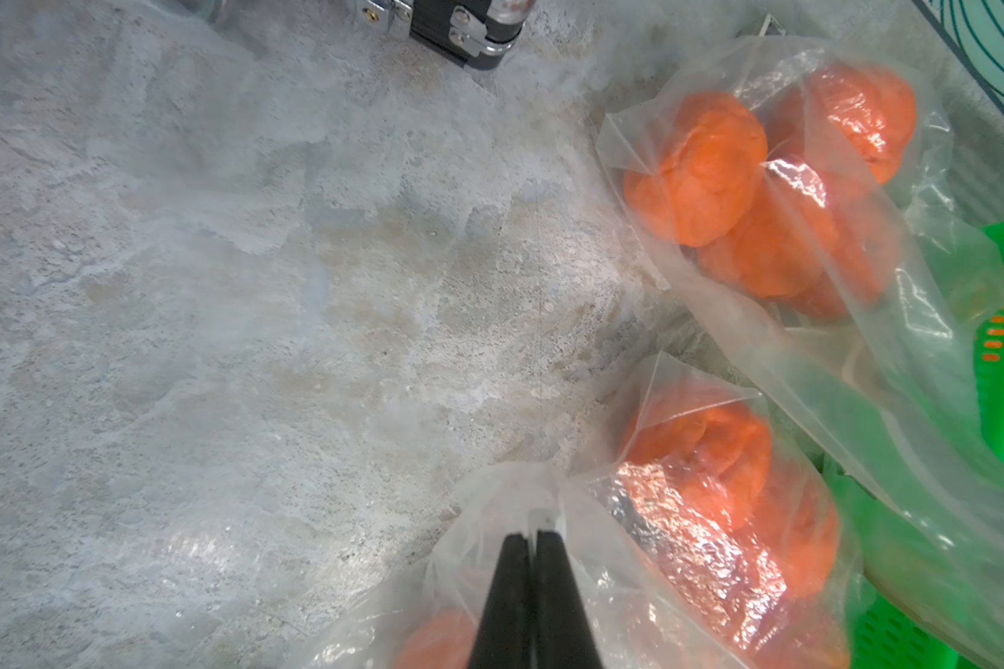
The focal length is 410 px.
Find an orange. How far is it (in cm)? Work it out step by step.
Location: (687, 202)
Endpoints: (667, 144), (747, 208)
Apparent span = √((747 - 667)² + (208 - 144)²) = 102 px
Physical span ≈ 4.8 cm
Distance from the camera = focal length × physical span / apparent span = 410 × 4.8 / 102 = 19.3 cm
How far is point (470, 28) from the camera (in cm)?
15.6
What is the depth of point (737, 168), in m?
0.181
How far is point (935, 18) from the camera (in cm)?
33.6
